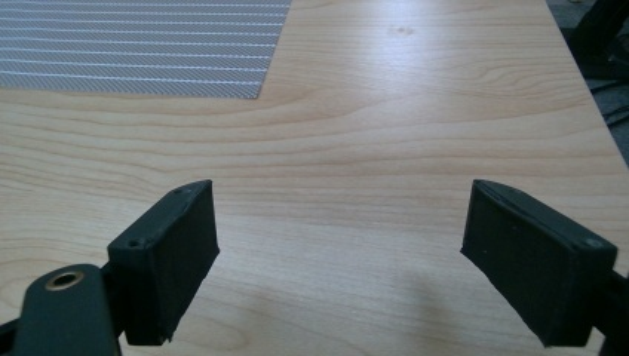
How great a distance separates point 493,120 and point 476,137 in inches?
0.60

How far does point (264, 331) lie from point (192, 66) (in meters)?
0.165

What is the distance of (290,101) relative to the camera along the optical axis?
0.180 metres

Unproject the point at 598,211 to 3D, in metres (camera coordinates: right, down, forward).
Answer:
(0.117, 0.014, 0.132)

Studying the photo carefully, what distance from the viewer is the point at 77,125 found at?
18.0 centimetres

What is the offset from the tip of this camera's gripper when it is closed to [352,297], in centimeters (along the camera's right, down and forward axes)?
(0.5, 3.8, 0.7)

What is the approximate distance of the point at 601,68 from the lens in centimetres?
113.5

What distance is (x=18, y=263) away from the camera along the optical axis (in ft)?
0.443

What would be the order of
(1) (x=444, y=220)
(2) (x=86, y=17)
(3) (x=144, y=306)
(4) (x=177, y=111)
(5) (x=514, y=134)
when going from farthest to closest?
(2) (x=86, y=17)
(4) (x=177, y=111)
(5) (x=514, y=134)
(1) (x=444, y=220)
(3) (x=144, y=306)

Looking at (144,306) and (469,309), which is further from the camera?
(469,309)

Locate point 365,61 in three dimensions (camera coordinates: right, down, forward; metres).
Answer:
(0.032, -0.071, 0.196)

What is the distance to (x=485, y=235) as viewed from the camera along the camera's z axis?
0.083 meters

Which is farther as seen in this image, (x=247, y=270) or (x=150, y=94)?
(x=150, y=94)

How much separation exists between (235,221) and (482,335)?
103 mm

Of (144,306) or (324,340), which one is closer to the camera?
(144,306)

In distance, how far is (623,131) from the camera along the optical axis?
1002mm

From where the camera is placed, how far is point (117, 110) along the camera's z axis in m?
0.185

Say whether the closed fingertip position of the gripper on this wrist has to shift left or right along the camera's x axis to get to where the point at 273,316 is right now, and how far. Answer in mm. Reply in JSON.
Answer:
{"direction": "left", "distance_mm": 23}

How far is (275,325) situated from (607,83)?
149.0 cm

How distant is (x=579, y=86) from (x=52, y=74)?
1.034 ft

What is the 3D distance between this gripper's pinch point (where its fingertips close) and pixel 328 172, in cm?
4.0

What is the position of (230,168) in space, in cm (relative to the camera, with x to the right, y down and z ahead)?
(-4.0, -0.4, 15.7)

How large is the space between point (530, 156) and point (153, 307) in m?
0.162

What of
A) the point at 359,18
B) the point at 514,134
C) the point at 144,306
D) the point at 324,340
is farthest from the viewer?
the point at 359,18

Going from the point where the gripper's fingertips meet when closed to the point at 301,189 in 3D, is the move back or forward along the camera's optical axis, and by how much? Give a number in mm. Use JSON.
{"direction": "forward", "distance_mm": 35}

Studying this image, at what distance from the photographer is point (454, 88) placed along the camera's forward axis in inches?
7.00

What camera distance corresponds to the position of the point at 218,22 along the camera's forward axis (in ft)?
0.755
